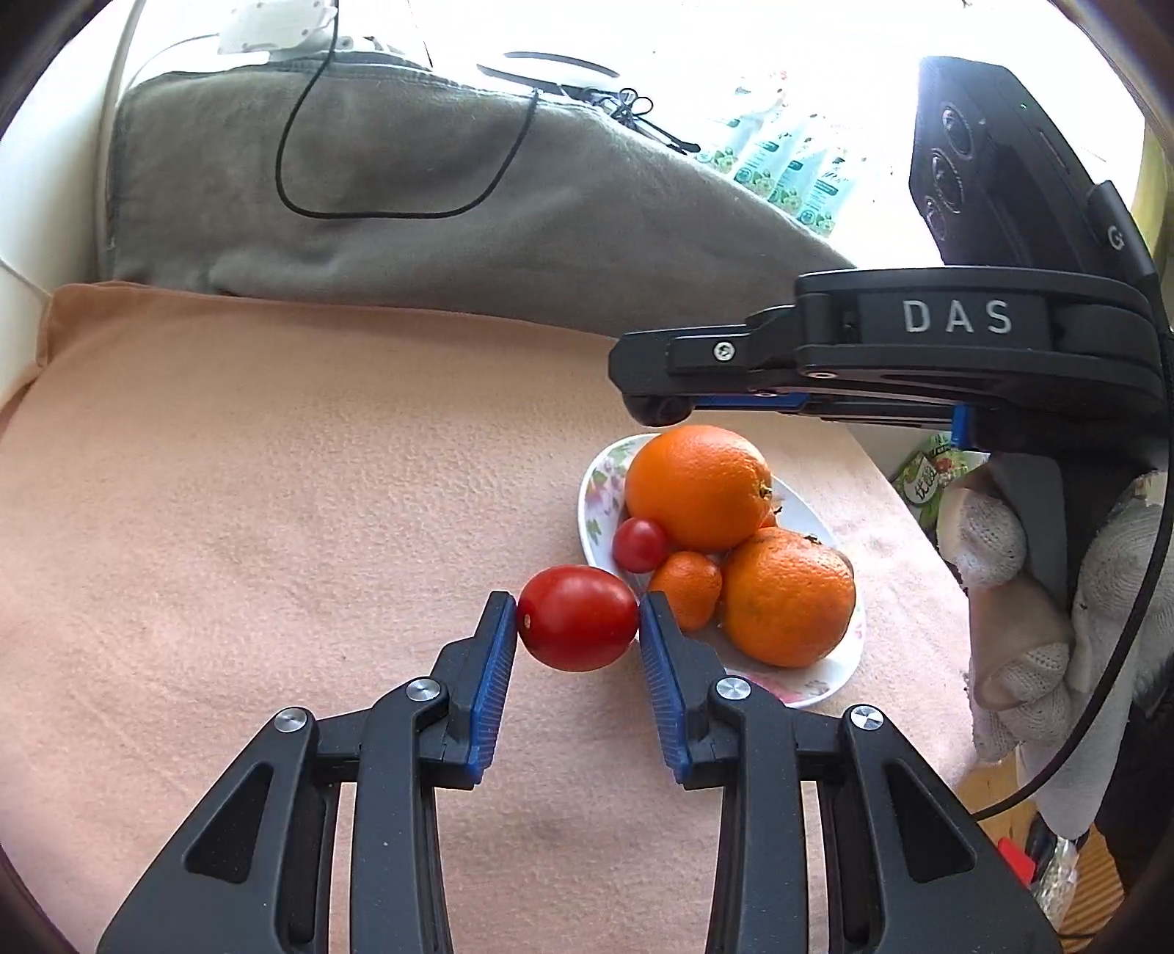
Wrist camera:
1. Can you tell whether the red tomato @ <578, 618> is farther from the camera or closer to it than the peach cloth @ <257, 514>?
Closer.
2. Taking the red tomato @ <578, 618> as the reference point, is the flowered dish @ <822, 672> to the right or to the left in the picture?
Right.
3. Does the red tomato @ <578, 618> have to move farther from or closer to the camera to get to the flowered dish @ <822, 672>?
Farther.
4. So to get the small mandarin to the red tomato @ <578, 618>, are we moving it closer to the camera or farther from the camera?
Closer.
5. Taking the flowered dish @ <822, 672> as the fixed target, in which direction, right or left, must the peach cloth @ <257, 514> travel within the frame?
Right.
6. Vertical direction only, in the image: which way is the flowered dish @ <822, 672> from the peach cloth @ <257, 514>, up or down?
Down.
